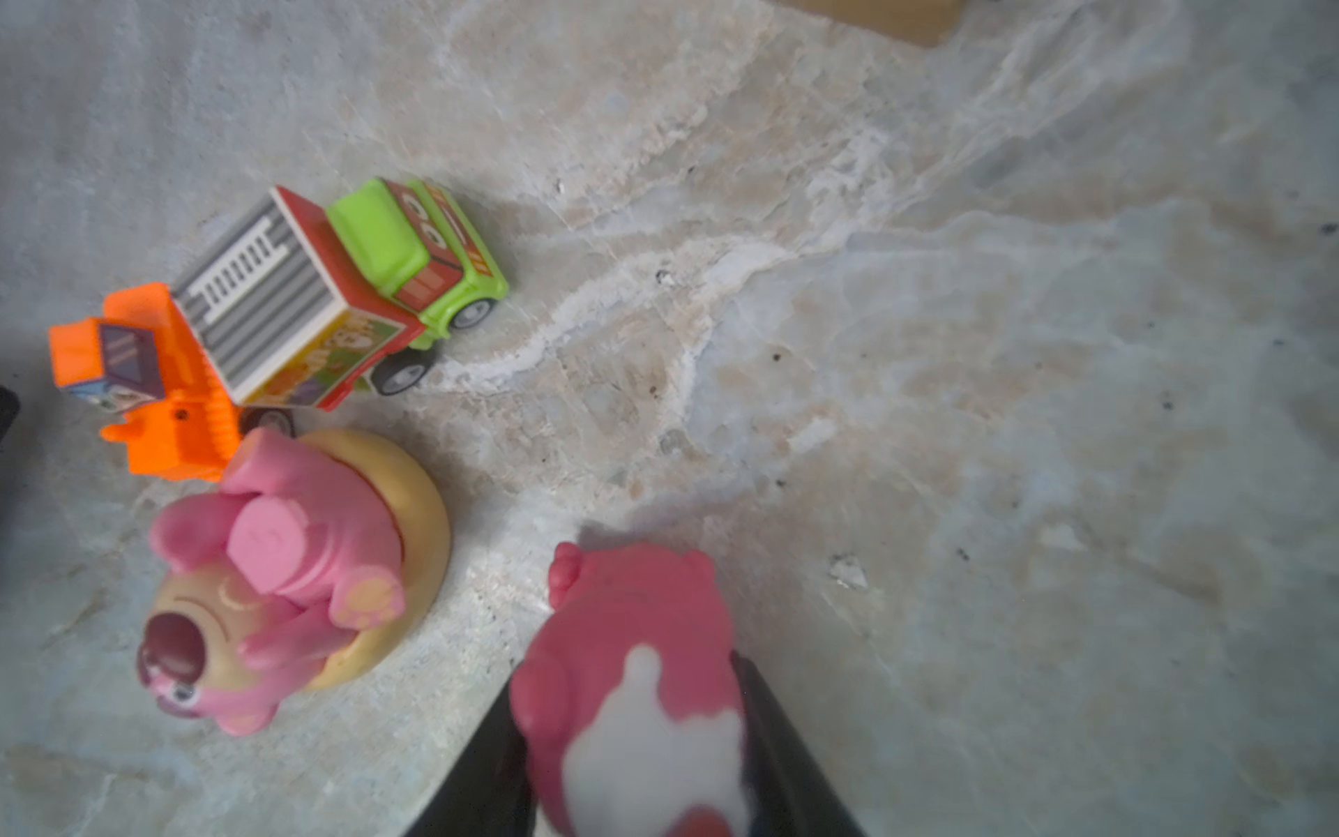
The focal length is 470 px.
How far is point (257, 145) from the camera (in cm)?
12.6
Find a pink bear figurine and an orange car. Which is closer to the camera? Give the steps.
Pink bear figurine: pixel (625, 687), depth ~ 6.7 cm
Orange car: pixel (127, 358), depth ~ 10.0 cm
Depths: 6.7 < 10.0
Closer to the camera: pink bear figurine
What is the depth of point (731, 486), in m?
0.11
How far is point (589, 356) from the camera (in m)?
0.11
